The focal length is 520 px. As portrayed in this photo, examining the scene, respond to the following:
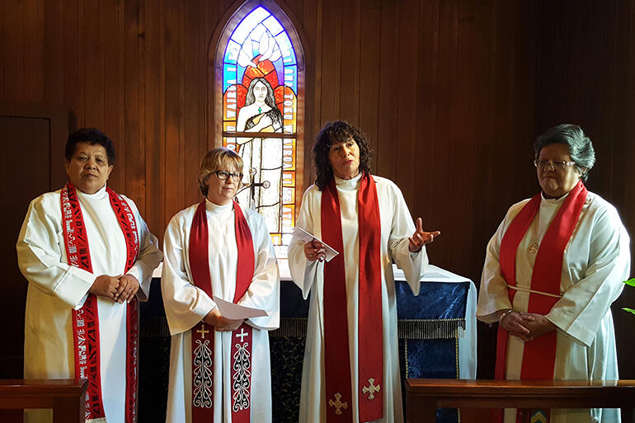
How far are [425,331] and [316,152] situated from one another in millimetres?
1278

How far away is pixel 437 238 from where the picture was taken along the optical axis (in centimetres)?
475

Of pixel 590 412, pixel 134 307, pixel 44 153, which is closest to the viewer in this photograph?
pixel 590 412

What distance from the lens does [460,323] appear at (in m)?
3.25

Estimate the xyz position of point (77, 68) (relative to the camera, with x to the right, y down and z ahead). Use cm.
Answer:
(-204, -121, 446)

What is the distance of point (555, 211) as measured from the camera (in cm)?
240

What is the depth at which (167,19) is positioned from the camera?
14.9ft

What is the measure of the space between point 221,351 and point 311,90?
9.30 ft

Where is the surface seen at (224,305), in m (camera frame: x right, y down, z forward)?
(-0.44, 0.44, 2.46)

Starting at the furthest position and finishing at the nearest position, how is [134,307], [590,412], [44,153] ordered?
[44,153]
[134,307]
[590,412]

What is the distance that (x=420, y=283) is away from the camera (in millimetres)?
3195

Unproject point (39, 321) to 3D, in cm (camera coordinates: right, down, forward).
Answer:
(-131, 52, 248)

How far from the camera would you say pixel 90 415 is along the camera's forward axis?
8.07ft

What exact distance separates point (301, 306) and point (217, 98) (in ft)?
7.67

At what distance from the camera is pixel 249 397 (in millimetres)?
2533

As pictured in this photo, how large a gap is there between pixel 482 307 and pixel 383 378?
2.12ft

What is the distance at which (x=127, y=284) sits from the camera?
8.18ft

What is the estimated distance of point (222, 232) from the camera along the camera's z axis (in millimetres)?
2584

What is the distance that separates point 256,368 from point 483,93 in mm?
3354

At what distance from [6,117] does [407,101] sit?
11.0ft

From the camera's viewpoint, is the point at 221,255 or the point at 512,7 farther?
the point at 512,7

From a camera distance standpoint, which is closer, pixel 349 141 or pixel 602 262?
pixel 602 262
